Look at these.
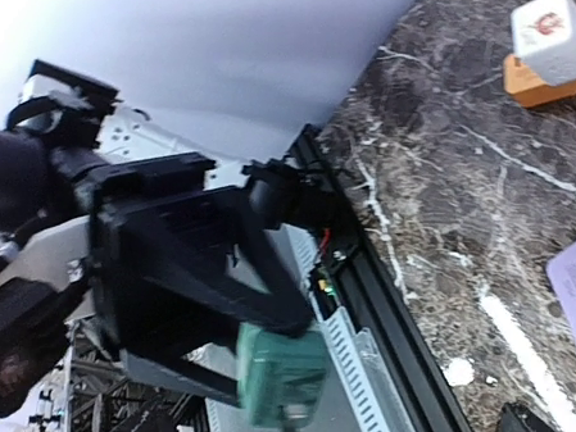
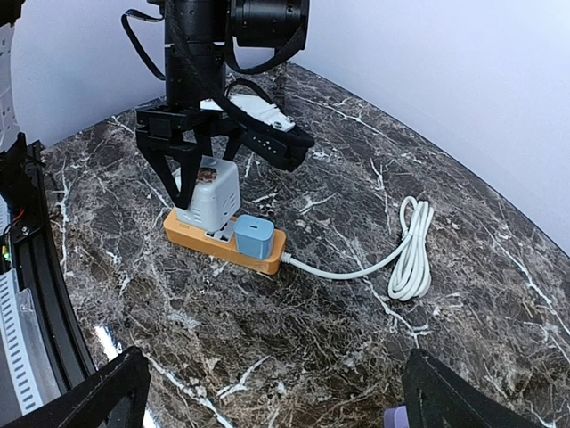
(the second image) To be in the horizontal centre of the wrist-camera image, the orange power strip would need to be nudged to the right.
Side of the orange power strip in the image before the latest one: right.
